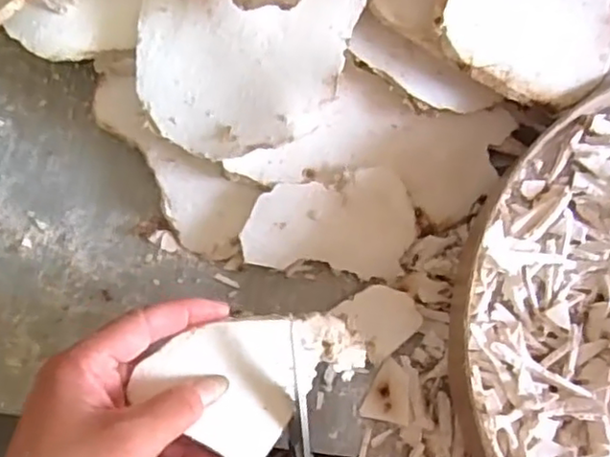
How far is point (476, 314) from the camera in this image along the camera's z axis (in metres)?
0.354

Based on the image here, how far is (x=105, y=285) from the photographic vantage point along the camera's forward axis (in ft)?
1.272

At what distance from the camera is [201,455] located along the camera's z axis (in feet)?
1.022

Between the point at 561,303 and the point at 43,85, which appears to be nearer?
the point at 561,303

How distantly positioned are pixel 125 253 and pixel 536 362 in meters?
0.241

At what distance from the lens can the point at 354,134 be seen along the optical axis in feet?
1.257

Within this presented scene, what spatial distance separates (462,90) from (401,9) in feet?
0.182

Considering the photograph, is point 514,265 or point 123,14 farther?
point 123,14

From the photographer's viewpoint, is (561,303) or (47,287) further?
(47,287)

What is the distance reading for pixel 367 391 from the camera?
0.366 metres

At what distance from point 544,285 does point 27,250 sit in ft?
0.977

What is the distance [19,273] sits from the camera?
39.4 centimetres

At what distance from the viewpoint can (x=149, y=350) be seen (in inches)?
12.39

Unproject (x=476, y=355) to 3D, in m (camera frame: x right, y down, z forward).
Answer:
(0.093, 0.069, 0.348)

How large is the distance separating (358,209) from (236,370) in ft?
0.379

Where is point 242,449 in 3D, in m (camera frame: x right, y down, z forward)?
(-0.030, 0.107, 0.308)

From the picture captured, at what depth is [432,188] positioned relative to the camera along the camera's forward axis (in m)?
0.387

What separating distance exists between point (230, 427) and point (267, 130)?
6.11 inches

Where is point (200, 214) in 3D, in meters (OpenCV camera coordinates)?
(-0.059, -0.007, 0.386)

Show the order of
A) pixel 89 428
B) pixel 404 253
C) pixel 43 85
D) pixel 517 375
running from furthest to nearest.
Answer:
1. pixel 43 85
2. pixel 404 253
3. pixel 517 375
4. pixel 89 428

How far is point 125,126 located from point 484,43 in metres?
0.206

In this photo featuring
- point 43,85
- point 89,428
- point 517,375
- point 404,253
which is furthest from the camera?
point 43,85

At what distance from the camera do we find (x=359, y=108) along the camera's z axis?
1.260ft
